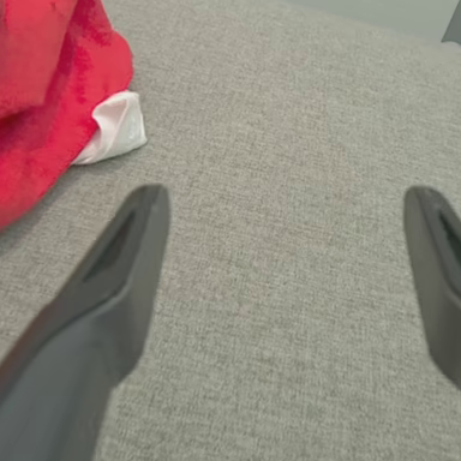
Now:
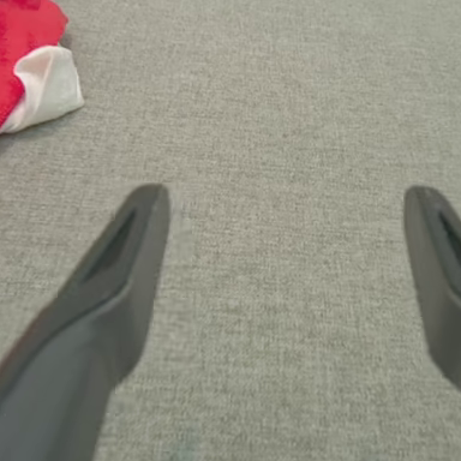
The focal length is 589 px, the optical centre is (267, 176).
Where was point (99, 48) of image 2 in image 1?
[165, 86]
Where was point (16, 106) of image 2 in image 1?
[89, 141]
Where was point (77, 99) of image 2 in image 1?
[142, 136]
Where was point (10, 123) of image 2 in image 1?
[83, 156]
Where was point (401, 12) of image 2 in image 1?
[444, 85]
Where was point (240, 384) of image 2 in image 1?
[267, 430]
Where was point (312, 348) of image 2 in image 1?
[332, 406]
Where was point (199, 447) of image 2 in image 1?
out of view
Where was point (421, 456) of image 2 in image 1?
out of view
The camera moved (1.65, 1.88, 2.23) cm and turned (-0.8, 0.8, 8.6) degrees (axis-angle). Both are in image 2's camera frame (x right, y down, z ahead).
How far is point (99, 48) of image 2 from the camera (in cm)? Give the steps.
In image 1: (165, 86)
Lens distortion: small
Without the rotation = (165, 86) rotated by (0.8, -0.8, -8.6) degrees = (143, 94)
Disparity in y = 94 − 48 = 46 px
Pixels from centre = 94 − 176 = -82 px
Depth = (focal length × move down − pixels from centre × move ahead) / disparity = (589 × 1.88 − (-82) × 2.23) / 46 = (1107.32 − (-182.86)) / 46 = 1290.18 / 46 = 28.0 cm
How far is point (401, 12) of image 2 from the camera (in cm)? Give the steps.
In image 1: (444, 85)
Lens distortion: small
Without the rotation = (444, 85) rotated by (0.8, -0.8, -8.6) degrees = (419, 52)
Disparity in y = 52 − 12 = 40 px
Pixels from centre = 52 − 176 = -124 px
Depth = (focal length × move down − pixels from centre × move ahead) / disparity = (589 × 1.88 − (-124) × 2.23) / 40 = (1107.32 − (-276.52)) / 40 = 1383.84 / 40 = 34.6 cm
